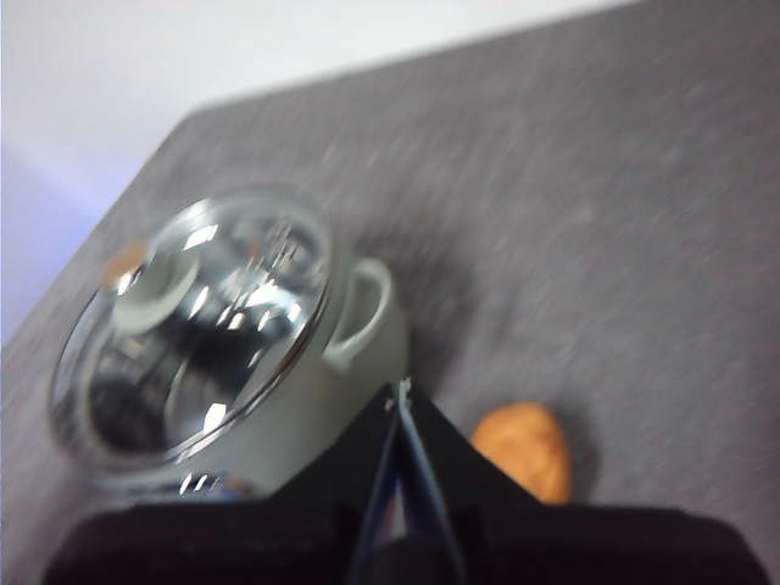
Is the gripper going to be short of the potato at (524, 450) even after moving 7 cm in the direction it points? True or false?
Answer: True
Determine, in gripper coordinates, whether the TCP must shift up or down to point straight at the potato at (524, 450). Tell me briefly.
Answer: It's down.
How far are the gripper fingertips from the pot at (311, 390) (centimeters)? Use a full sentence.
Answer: The straight-line distance between the gripper tips and the pot at (311, 390) is 20.7 cm.
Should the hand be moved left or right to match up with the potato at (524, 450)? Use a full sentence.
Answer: To center on the potato at (524, 450), the arm must translate right.
